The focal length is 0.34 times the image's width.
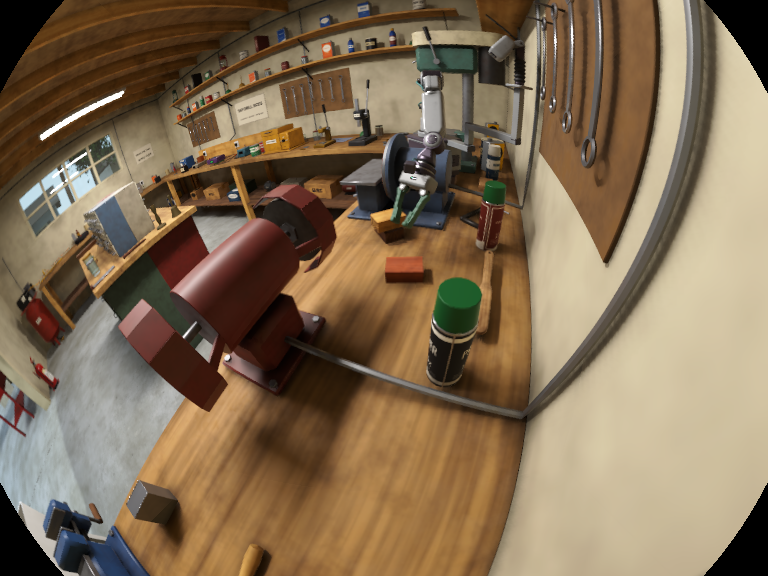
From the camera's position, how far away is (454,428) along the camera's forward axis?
1.205 feet

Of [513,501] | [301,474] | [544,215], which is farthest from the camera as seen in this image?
[544,215]

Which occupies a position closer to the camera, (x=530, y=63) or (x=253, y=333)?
(x=253, y=333)

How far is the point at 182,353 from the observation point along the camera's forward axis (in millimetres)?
237

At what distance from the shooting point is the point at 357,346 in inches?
19.85

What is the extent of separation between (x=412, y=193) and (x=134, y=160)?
204.74 inches

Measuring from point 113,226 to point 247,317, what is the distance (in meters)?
1.57

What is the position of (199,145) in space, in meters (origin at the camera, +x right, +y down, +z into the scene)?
(-3.001, -2.318, 3.016)

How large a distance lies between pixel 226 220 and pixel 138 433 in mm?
3021

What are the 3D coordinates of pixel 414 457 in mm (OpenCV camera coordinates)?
(47, 261, 339)

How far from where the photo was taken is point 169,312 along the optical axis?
133.6 cm

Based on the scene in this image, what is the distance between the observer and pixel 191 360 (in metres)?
0.24

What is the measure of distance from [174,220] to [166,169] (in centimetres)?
398.0

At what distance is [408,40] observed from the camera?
1.49m

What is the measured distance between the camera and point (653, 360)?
0.362ft

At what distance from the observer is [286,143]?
6.693ft

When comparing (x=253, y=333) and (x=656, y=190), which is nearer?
(x=656, y=190)

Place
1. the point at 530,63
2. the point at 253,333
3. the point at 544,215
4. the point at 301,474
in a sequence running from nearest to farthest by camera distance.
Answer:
1. the point at 301,474
2. the point at 253,333
3. the point at 544,215
4. the point at 530,63

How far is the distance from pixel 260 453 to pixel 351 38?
8.924ft

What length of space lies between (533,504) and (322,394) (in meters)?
0.38

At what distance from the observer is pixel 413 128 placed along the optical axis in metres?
2.09

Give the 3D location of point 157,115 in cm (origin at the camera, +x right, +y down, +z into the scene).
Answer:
(-417.4, -317.9, 268.6)

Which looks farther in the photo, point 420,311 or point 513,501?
point 420,311
